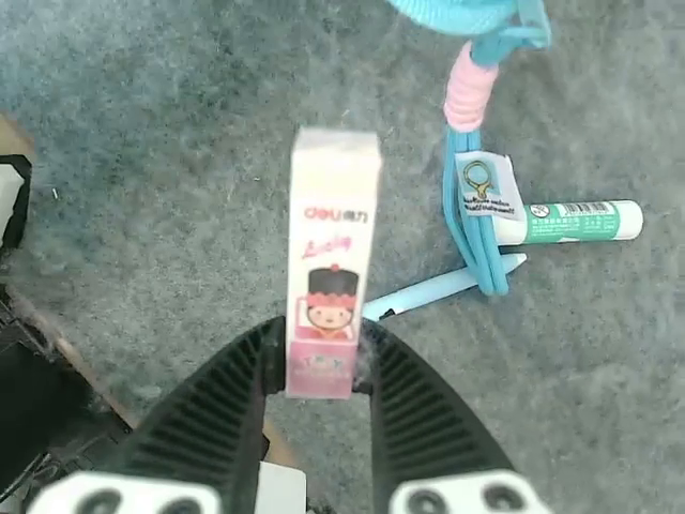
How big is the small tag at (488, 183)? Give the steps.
Physical size: about 3.2 cm
Endpoints: (483, 151), (494, 215)
Apparent size = sqrt((494 - 483)^2 + (215 - 151)^2) = 65 px
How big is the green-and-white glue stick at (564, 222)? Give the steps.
Physical size: about 7.7 cm
Endpoints: (495, 226), (642, 219)
Apparent size = sqrt((642 - 495)^2 + (226 - 219)^2) = 147 px
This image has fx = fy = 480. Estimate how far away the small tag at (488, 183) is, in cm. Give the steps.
Distance from the camera = focal length * physical size / apparent size = 480 * 3.2 / 65 = 23.6 cm
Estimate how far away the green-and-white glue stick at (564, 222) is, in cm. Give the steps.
Distance from the camera = focal length * physical size / apparent size = 480 * 7.7 / 147 = 25.1 cm
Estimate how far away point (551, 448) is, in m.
0.271
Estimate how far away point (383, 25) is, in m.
0.228
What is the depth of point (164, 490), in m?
0.073
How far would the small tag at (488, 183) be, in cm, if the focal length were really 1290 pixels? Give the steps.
Distance from the camera = focal length * physical size / apparent size = 1290 * 3.2 / 65 = 63.5 cm
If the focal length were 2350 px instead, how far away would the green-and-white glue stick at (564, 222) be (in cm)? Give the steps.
Distance from the camera = focal length * physical size / apparent size = 2350 * 7.7 / 147 = 123.1 cm
